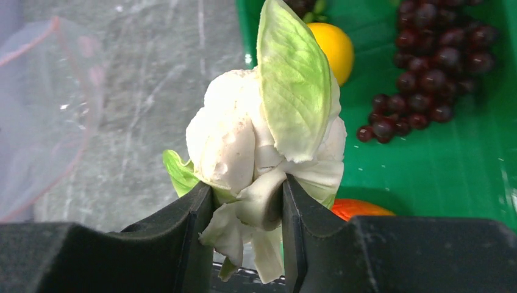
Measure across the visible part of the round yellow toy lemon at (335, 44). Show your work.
True size ≈ 5.8 cm
Edges: (324, 23), (350, 72)
Size in pixels = √((350 − 324)² + (72 − 23)²) = 55 px
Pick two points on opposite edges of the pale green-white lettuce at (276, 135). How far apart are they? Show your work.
True size ≈ 9.2 cm
Edges: (204, 244), (327, 60)
Size in pixels = √((327 − 204)² + (244 − 60)²) = 221 px
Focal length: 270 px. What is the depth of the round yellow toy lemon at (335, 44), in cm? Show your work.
Distance from the camera = focal length × true size / size in pixels = 270 × 5.8 / 55 = 28.5 cm
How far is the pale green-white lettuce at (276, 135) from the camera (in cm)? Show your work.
Distance from the camera = focal length × true size / size in pixels = 270 × 9.2 / 221 = 11.2 cm
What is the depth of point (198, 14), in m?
0.41
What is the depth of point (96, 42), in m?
0.51
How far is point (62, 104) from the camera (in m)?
0.56
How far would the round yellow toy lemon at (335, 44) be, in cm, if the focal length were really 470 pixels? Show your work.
Distance from the camera = focal length × true size / size in pixels = 470 × 5.8 / 55 = 49.6 cm
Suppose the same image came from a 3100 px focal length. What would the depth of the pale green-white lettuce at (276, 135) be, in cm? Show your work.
Distance from the camera = focal length × true size / size in pixels = 3100 × 9.2 / 221 = 129.0 cm
